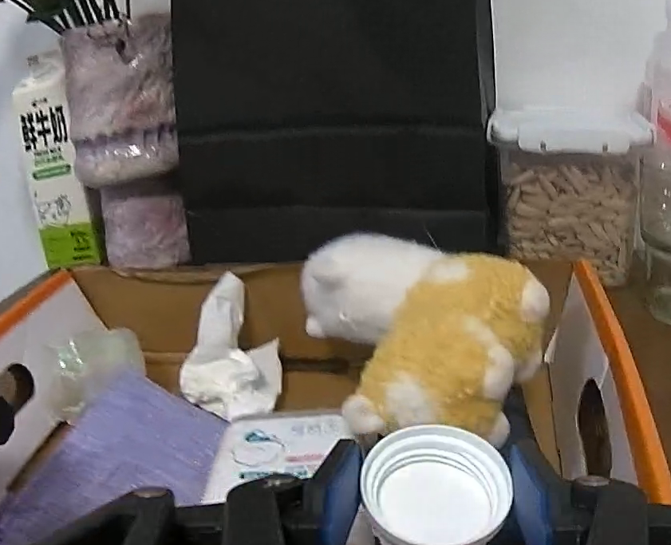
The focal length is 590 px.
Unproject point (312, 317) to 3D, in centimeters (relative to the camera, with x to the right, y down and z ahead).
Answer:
(-1.2, 2.3, 30.4)

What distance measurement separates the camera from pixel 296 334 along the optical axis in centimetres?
36.2

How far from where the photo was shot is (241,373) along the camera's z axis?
1.070 ft

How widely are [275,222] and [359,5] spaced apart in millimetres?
183

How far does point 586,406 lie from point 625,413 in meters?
0.05

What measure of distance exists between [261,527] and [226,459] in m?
0.15

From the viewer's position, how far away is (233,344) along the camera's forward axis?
339 mm

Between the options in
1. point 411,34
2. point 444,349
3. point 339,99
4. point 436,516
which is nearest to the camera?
point 436,516

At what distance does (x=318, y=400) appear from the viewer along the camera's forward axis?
33.4 cm

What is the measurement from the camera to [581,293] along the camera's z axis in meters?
0.28

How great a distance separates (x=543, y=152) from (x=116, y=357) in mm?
307

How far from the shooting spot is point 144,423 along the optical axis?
0.28m

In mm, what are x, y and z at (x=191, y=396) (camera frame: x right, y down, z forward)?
(-81, 67, 321)

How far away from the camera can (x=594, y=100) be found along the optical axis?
1.528 feet

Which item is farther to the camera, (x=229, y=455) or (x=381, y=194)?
(x=381, y=194)

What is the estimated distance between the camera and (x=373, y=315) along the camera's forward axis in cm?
27.1

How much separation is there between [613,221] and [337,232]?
21.0cm

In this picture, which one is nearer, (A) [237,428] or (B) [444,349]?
(B) [444,349]

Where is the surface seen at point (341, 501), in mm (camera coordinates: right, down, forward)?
(0, 43, 106)

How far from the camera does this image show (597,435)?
214mm

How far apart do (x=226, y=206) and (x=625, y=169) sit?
316 mm

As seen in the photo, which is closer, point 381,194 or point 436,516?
point 436,516

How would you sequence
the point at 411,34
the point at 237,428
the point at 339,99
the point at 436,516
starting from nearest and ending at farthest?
the point at 436,516, the point at 237,428, the point at 411,34, the point at 339,99
